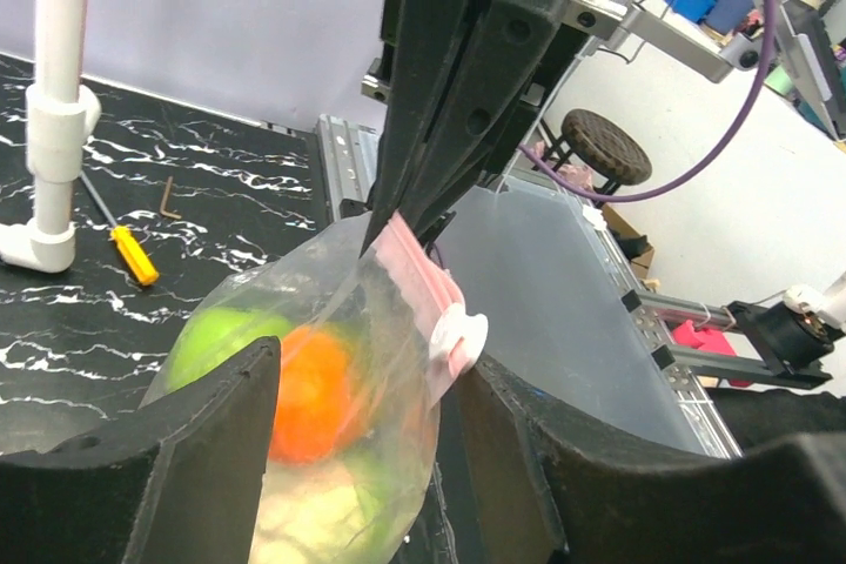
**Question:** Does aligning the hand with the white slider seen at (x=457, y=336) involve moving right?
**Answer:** yes

